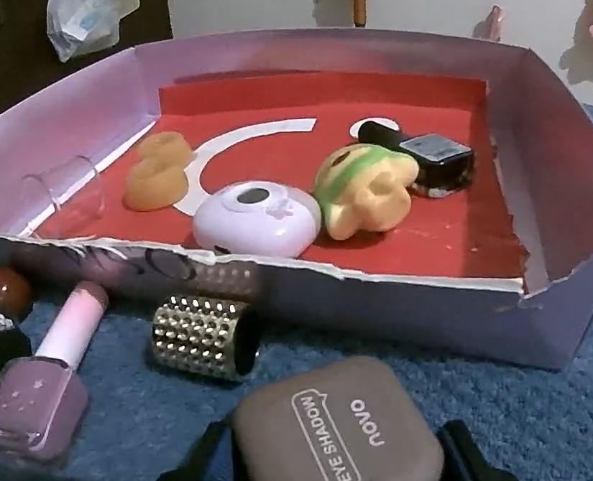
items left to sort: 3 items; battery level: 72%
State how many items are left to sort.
3 items.

how far behind the cardboard tray at [586, 316], depth-wise, is pixel [459, 110]? (Unit: millimeters) Number only.
182

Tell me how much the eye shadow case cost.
Can't tell from the photo.

Which is nearer in depth, pixel [173, 220] or pixel [6, 461]?
pixel [6, 461]

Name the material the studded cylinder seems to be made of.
Shiny metal, or metal-look plastic.

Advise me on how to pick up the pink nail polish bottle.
Grip it gently and keep it upright.

how far away is the cardboard tray at [586, 316] from pixel [472, 221]
(Unit: millimeters) Number only.
91

